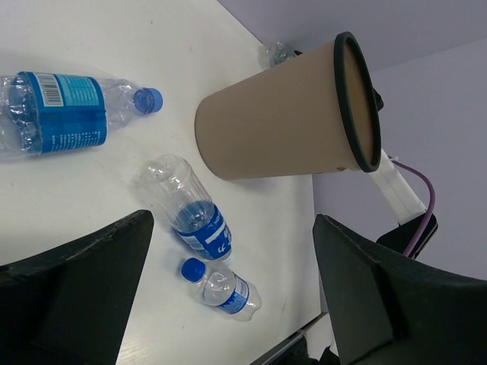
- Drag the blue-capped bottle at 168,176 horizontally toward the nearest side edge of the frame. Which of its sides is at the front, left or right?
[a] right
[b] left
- b
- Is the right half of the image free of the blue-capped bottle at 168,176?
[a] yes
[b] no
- a
